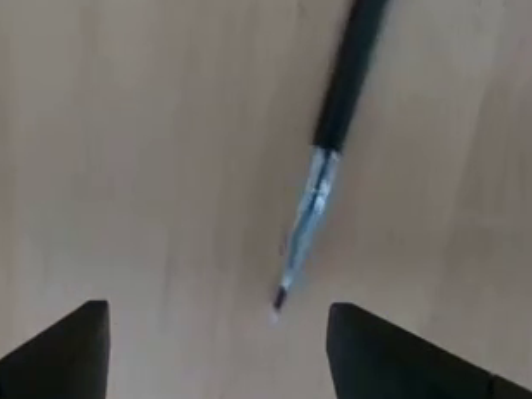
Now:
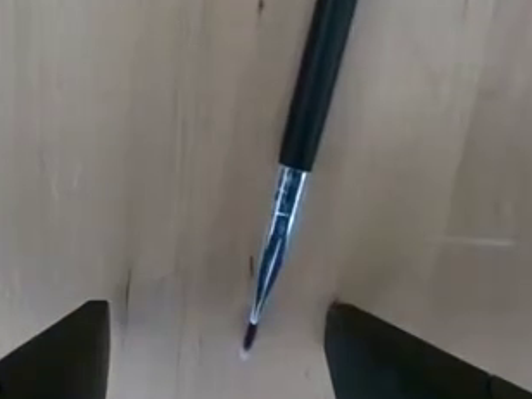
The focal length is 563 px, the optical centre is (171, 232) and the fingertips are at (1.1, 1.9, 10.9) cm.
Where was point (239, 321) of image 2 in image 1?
[270, 289]
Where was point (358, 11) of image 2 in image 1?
[388, 13]
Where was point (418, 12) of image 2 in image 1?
[437, 16]
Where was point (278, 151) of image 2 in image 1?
[313, 135]
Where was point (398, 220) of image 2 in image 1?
[413, 199]
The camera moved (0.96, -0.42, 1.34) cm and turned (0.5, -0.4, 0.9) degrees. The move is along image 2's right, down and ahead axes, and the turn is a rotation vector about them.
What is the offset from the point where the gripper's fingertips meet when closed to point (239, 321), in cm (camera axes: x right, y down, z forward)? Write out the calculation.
Same point in image 1: (270, 289)
Lens distortion: small
With the camera's turn undone = (270, 289) rotated by (-0.5, 0.4, -0.9) degrees = (275, 292)
Parallax in x = 275 - 239 = 36 px
Pixels from centre = 275 - 171 = 104 px
Depth = (focal length * move right - pixels from centre * move ahead) / parallax = (563 * 0.96 - 104 * 1.34) / 36 = (540.48 - 139.36) / 36 = 401.12 / 36 = 11.1 cm
Right of the camera = (x - centre x) * depth / focal length = (239 - 171) * 11.1 / 563 = 1.3 cm
Down from the camera = (y - centre y) * depth / focal length = (321 - 232) * 11.1 / 563 = 1.8 cm
From the fingertips = (right, down, depth) - fingertips = (1.3, 1.8, 11.1) - (1.1, 1.9, 10.9) = (0.2, -0.1, 0.2) cm
Would the fingertips close on that exact spot? yes
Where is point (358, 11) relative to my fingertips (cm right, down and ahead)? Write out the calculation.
Same point in image 1: (388, 13)
Lens distortion: small
With the camera's turn undone = (388, 13) rotated by (-0.5, 0.4, -0.9) degrees = (388, 15)
Parallax in x = 388 - 358 = 30 px
Pixels from centre = 388 - 171 = 217 px
Depth = (focal length * move right - pixels from centre * move ahead) / parallax = (563 * 0.96 - 217 * 1.34) / 30 = (540.48 - 290.78) / 30 = 249.7 / 30 = 8.3 cm
Right of the camera = (x - centre x) * depth / focal length = (358 - 171) * 8.3 / 563 = 2.8 cm
Down from the camera = (y - centre y) * depth / focal length = (11 - 232) * 8.3 / 563 = -3.3 cm
From the fingertips = (right, down, depth) - fingertips = (2.8, -3.3, 8.3) - (1.1, 1.9, 10.9) = (1.7, -5.2, -2.6) cm
Would the fingertips close on that exact spot? no
